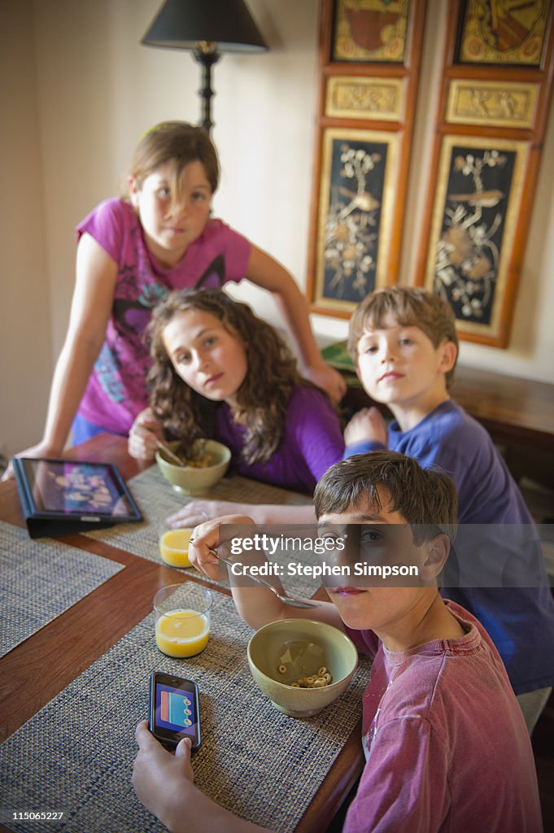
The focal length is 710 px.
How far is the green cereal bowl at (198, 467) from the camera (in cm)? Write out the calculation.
Endpoints: (156, 460), (230, 460)
Real size ~ 16.8 cm
Size in pixels = 230 - 156 = 74 px
Depth = focal length * real size / size in pixels = 710 * 16.8 / 74 = 161.2 cm
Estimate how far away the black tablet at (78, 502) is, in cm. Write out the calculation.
Endpoints: (19, 498), (134, 498)
Real size ~ 24.5 cm
Size in pixels = 134 - 19 = 115 px
Depth = focal length * real size / size in pixels = 710 * 24.5 / 115 = 151.3 cm
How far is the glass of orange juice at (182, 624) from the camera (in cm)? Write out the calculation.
Endpoints: (187, 581), (186, 659)
Real size ~ 12.5 cm
Size in pixels = sqrt((187 - 186)**2 + (659 - 581)**2) = 78 px
Depth = focal length * real size / size in pixels = 710 * 12.5 / 78 = 113.8 cm
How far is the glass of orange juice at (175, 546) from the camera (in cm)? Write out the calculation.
Endpoints: (178, 528), (178, 568)
Real size ~ 7.5 cm
Size in pixels = 568 - 528 = 40 px
Depth = focal length * real size / size in pixels = 710 * 7.5 / 40 = 133.1 cm
